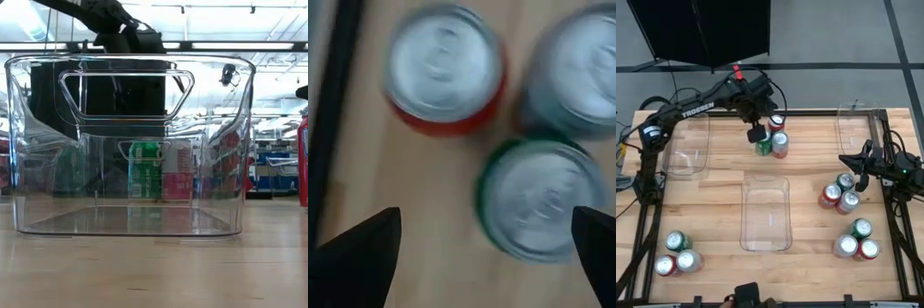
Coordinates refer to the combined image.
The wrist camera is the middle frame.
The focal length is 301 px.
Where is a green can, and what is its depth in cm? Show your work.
Location: (542, 200)
Edge pixels: (501, 250), (570, 146)
Apparent size = √((570 − 501)² + (250 − 146)²) = 125 px
Physical size ≈ 5.5 cm
Distance from the camera = focal length × physical size / apparent size = 301 × 5.5 / 125 = 13.2 cm
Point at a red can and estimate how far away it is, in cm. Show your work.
Location: (446, 64)
Edge pixels: (385, 70), (505, 70)
Apparent size = 505 − 385 = 120 px
Physical size ≈ 5.3 cm
Distance from the camera = focal length × physical size / apparent size = 301 × 5.3 / 120 = 13.3 cm
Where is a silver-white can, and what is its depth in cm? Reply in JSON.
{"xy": [602, 64], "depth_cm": 12.7}
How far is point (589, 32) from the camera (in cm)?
12.8
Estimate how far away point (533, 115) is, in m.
0.157
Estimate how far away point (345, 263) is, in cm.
6.6
